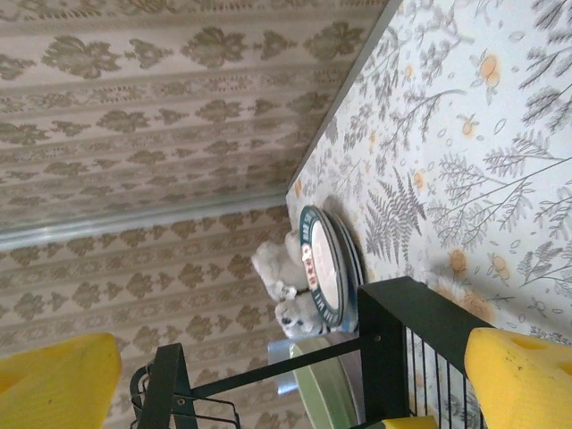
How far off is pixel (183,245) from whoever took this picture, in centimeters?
Around 96.9 cm.
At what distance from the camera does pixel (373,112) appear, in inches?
Around 15.1 in.
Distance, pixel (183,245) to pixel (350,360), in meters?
Around 0.660 m.
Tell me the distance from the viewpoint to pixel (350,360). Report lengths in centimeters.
Around 43.0 cm.
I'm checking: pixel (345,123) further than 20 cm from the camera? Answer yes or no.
Yes.
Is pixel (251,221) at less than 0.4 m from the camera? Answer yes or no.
No.
